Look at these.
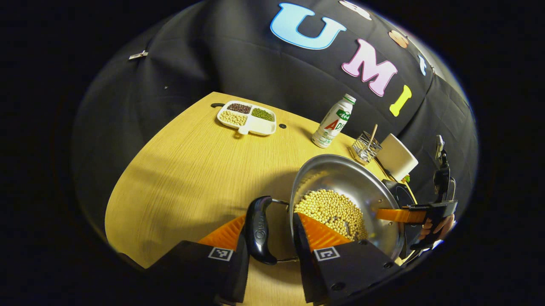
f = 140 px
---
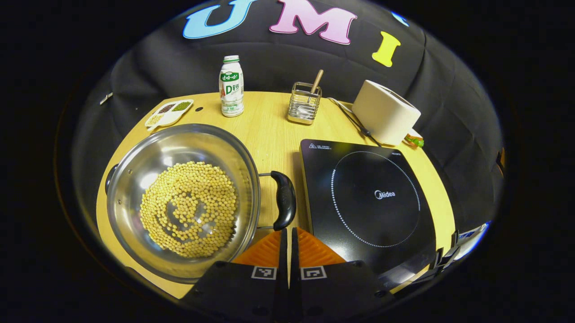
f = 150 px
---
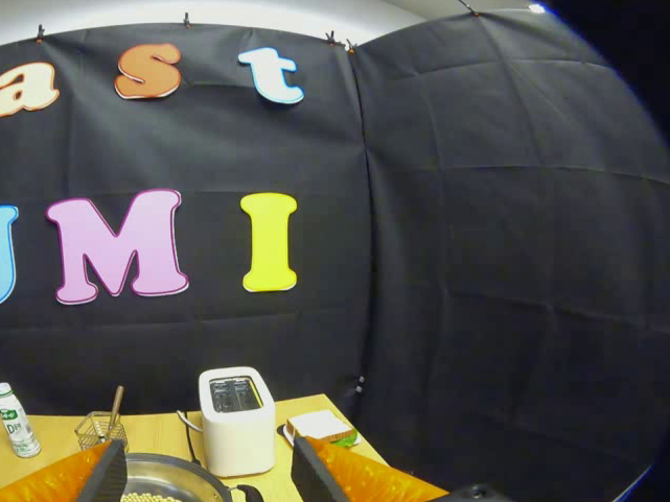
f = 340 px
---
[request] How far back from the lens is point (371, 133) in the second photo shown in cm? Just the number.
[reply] 36.7
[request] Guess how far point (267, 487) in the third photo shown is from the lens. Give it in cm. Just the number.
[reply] 43.5
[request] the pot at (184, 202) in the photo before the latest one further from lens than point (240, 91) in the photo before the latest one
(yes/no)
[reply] no
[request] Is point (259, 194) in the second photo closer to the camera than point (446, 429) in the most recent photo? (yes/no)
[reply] yes
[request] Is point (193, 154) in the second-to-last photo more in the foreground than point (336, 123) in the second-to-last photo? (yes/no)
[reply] yes
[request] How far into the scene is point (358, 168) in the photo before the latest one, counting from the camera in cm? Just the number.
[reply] 21.7
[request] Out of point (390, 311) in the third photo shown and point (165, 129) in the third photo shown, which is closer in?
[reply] point (165, 129) in the third photo shown
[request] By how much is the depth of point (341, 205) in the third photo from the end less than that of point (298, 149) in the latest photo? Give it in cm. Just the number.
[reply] 76.1
